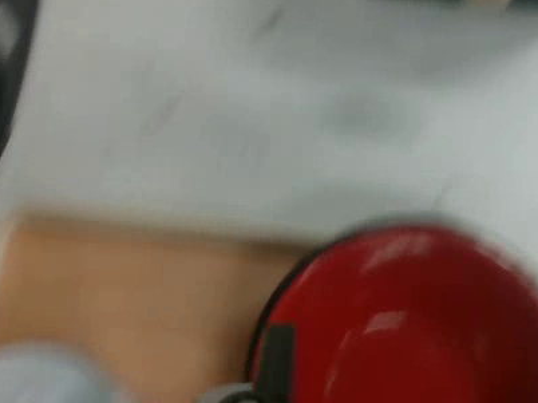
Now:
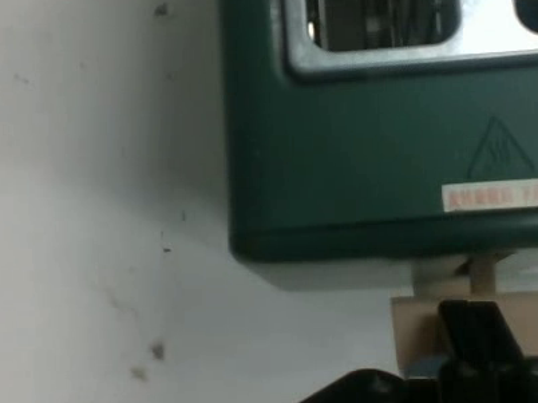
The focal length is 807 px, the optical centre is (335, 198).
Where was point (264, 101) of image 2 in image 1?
out of view
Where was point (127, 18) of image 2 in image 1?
out of view
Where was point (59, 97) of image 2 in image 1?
out of view
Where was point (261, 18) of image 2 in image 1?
out of view
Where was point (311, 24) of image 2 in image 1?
out of view
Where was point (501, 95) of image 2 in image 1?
out of view
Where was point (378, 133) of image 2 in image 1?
out of view
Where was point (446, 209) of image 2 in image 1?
out of view
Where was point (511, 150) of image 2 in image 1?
out of view
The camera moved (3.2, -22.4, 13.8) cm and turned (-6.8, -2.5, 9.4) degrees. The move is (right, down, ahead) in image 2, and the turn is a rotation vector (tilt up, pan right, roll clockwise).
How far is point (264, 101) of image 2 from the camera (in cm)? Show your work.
Match in image 1: out of view, so can't triangulate
Depth by eye ~ 19.1 cm
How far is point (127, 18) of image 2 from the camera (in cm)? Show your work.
Match in image 1: out of view, so can't triangulate
Depth by eye ~ 37.0 cm
